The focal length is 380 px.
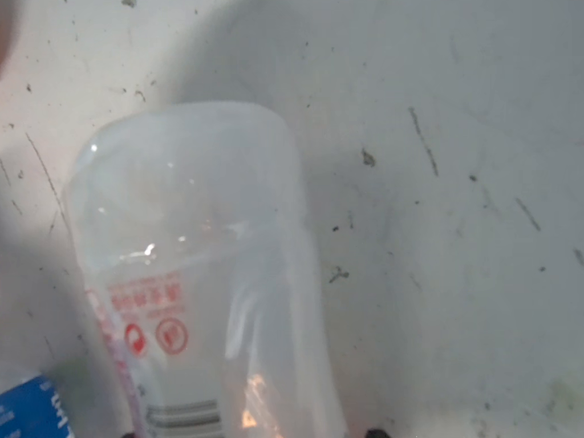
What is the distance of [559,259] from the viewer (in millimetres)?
107

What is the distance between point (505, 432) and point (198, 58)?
0.435ft

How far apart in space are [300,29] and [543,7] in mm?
61

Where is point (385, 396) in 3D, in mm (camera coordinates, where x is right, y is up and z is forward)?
(26, -48, 113)

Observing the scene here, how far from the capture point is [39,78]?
0.423ft

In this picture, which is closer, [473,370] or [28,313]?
[473,370]

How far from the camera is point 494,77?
109 millimetres

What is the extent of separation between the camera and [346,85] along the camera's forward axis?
0.114m

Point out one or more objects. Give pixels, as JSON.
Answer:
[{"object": "white bottle", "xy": [201, 253]}]

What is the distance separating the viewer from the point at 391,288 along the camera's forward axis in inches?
4.43

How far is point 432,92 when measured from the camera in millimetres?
111

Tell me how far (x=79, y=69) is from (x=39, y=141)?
0.028 m

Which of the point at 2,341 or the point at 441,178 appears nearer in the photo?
the point at 441,178

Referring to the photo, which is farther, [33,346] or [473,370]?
[33,346]

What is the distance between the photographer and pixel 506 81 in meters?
0.108

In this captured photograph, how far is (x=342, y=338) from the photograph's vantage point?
0.114m

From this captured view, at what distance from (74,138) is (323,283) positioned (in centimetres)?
9.6

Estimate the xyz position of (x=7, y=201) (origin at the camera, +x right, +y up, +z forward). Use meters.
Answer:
(-0.105, 0.006, 0.131)
